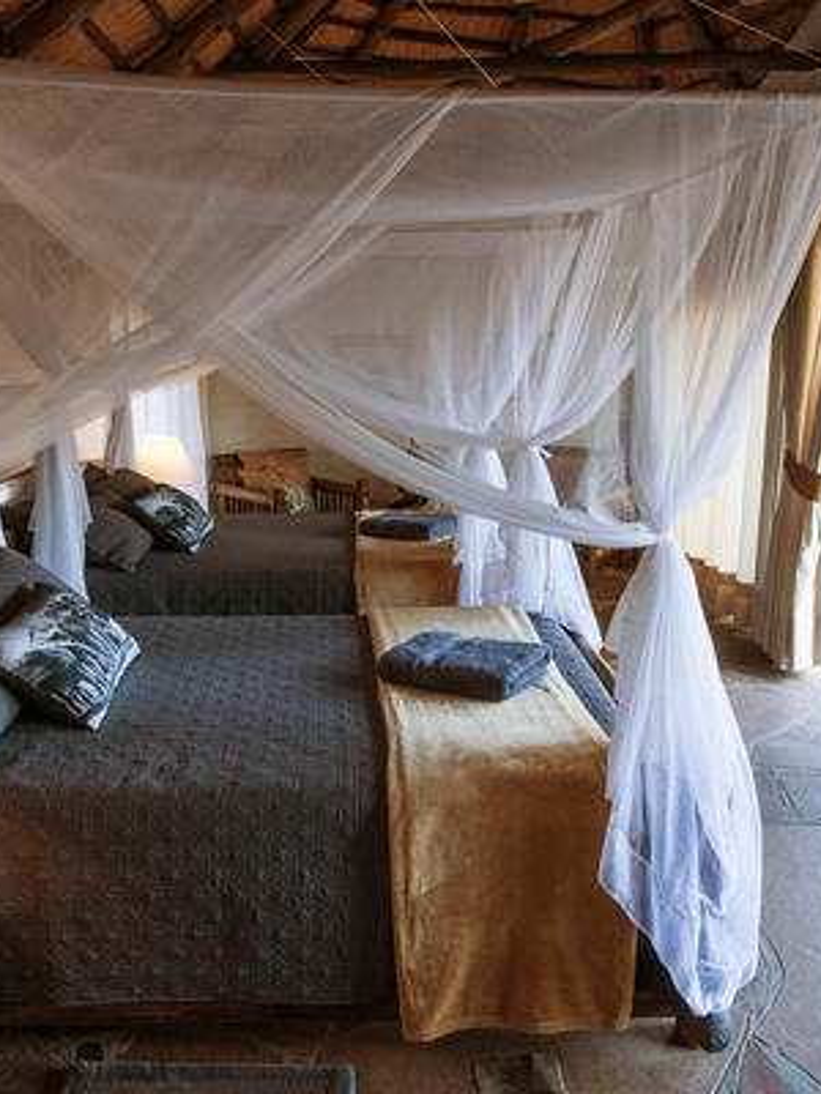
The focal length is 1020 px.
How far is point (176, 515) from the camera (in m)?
4.508
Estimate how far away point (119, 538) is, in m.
4.234
